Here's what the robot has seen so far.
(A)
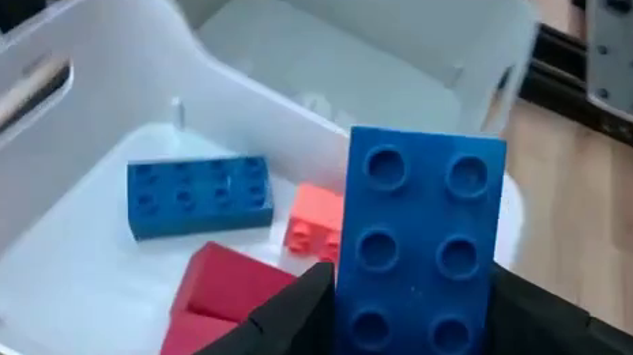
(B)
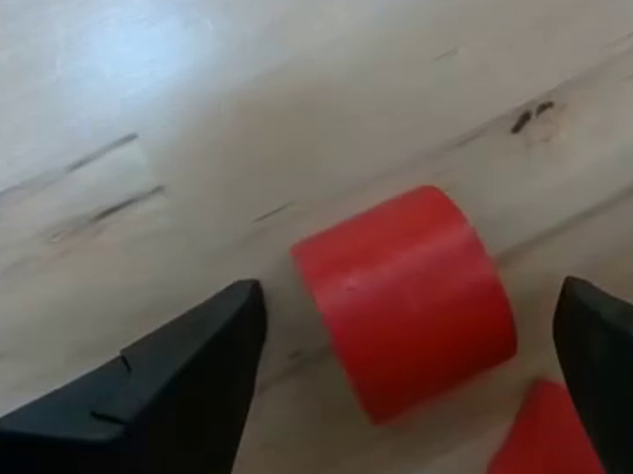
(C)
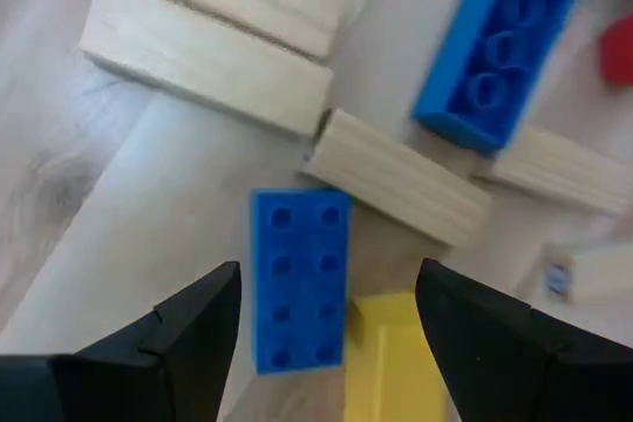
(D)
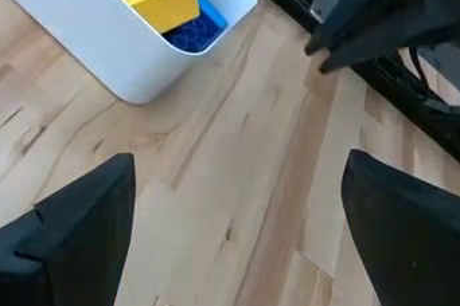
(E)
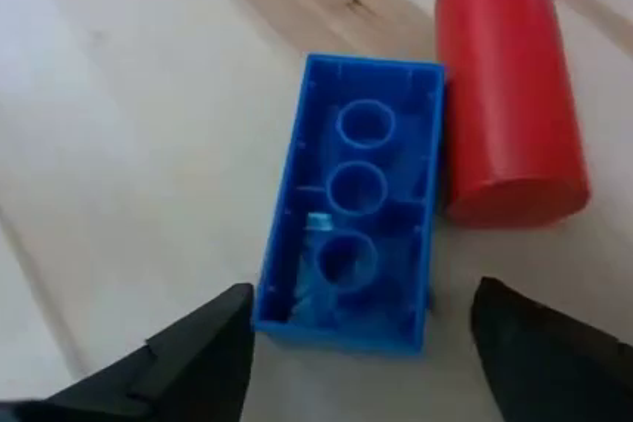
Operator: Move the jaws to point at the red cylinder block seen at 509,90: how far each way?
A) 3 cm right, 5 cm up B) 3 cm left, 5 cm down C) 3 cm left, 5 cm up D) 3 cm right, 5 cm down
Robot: A
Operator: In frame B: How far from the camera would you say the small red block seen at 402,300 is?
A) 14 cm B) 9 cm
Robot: B
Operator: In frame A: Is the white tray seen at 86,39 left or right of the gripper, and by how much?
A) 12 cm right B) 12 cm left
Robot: B
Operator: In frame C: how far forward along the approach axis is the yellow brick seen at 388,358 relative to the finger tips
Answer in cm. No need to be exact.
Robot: 1 cm.
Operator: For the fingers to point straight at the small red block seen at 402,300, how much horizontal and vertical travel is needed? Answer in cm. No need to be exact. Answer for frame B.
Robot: 0 cm left, 1 cm up.
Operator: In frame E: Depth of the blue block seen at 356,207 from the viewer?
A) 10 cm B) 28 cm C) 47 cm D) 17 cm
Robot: A
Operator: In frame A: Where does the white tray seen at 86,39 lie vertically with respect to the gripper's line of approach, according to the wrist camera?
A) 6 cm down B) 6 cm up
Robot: B
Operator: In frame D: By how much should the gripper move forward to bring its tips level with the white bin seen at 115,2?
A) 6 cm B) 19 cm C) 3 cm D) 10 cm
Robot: B
